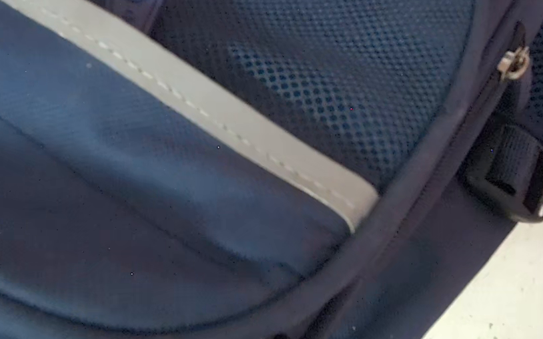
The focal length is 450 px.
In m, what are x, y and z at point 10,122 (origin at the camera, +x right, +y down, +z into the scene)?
(-0.053, -0.009, 0.088)

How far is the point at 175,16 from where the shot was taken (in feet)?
0.331

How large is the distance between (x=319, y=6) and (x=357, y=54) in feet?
0.050

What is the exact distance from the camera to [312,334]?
107 mm

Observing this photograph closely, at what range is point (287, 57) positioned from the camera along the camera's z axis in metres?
0.103

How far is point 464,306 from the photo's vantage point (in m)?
0.255

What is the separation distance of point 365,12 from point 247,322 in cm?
7.3

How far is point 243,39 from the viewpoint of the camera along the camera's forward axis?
0.335 feet

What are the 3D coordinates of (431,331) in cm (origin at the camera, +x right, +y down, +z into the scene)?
(8.5, 7.9, 25.7)

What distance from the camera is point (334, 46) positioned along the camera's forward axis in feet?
0.351

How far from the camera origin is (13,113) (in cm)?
8.7

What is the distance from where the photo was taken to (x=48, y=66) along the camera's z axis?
8.8 centimetres

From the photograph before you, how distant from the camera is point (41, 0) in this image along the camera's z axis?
91 millimetres

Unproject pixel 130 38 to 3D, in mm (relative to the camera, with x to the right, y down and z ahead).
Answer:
(-30, -26, 92)
